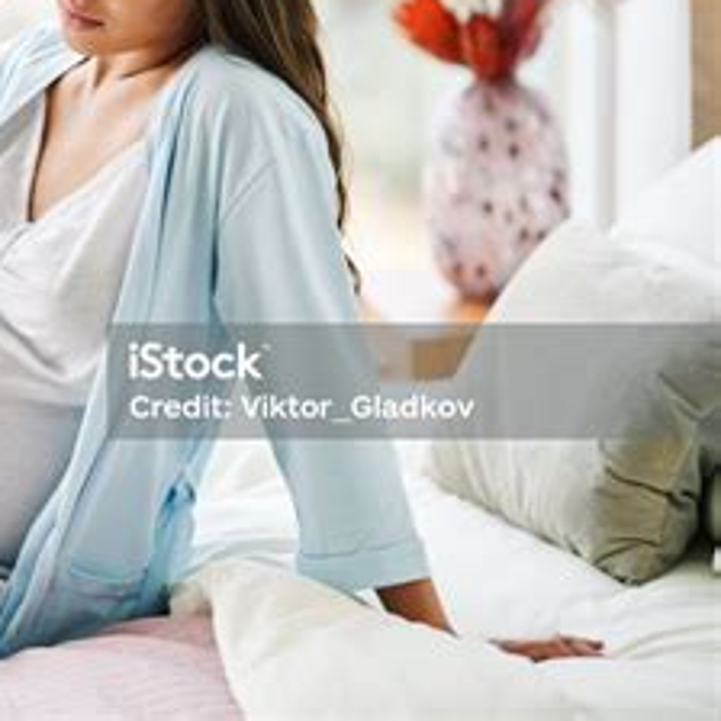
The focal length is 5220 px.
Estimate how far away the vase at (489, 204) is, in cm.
617.6
